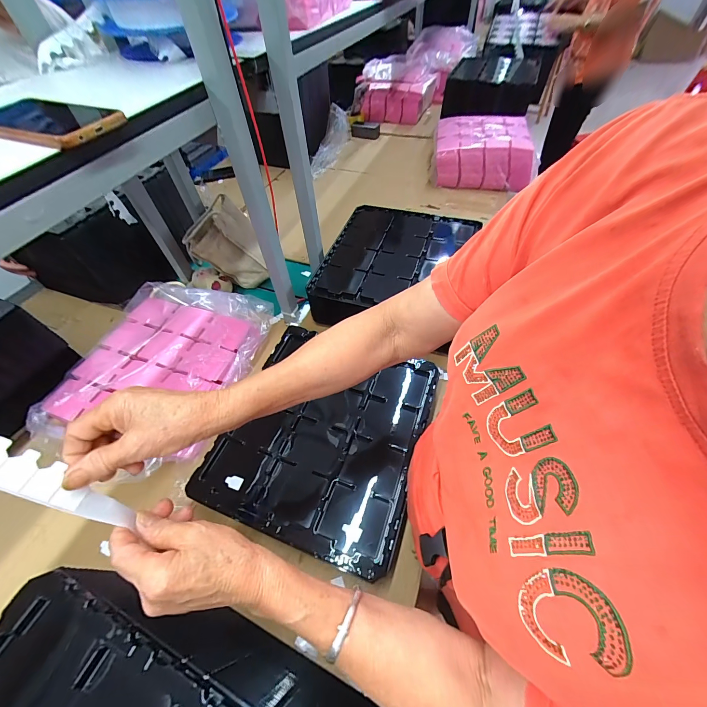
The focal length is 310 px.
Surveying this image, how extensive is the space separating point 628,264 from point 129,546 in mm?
395

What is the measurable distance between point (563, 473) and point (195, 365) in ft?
2.046

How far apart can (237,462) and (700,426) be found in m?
0.558

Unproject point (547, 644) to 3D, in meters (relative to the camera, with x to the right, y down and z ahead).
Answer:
(0.102, 0.153, 0.165)

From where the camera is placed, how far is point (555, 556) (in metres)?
0.171

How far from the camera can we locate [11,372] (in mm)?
613

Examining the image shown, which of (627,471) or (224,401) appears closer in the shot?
(627,471)

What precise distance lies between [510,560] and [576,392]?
109 millimetres

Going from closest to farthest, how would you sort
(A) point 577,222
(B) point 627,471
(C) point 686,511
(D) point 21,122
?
(C) point 686,511 → (B) point 627,471 → (A) point 577,222 → (D) point 21,122

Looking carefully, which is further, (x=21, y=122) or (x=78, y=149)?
(x=21, y=122)

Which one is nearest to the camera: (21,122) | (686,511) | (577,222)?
(686,511)

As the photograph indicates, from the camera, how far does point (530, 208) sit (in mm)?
231

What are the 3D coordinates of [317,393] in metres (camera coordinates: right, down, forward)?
(-0.039, 0.044, 0.345)

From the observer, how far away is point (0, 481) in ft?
0.762

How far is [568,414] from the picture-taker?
7.38 inches

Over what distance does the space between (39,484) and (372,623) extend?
0.942 ft

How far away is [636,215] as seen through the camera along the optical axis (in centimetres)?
17.3

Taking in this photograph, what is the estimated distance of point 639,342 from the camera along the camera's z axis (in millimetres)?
157

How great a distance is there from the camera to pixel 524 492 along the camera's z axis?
202mm

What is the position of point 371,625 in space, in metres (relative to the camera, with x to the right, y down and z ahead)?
(0.015, 0.224, 0.258)

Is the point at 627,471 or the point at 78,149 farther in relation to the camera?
the point at 78,149

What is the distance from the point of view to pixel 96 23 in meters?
0.501

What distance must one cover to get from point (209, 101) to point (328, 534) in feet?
2.078
